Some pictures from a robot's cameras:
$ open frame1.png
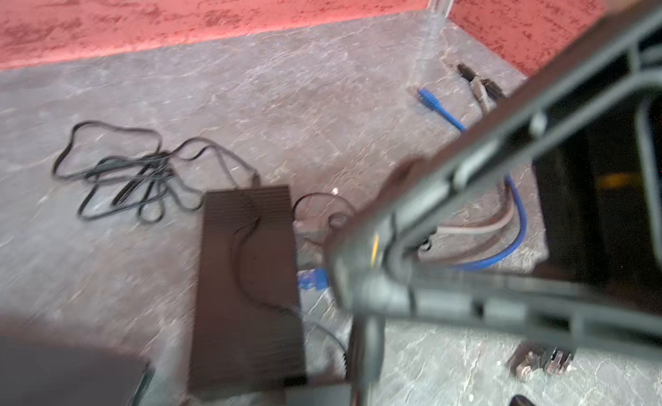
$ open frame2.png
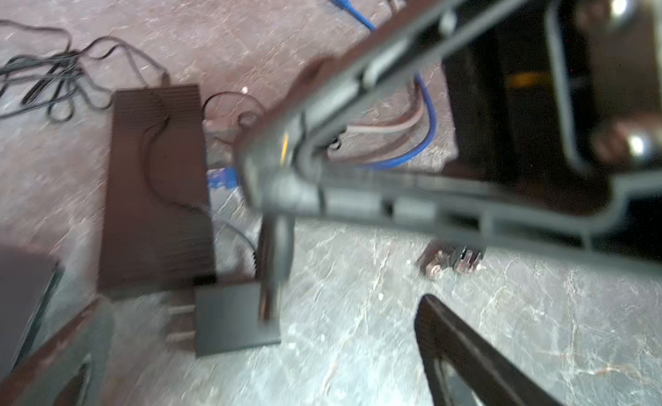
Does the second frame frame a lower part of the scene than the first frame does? Yes
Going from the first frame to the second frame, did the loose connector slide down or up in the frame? Up
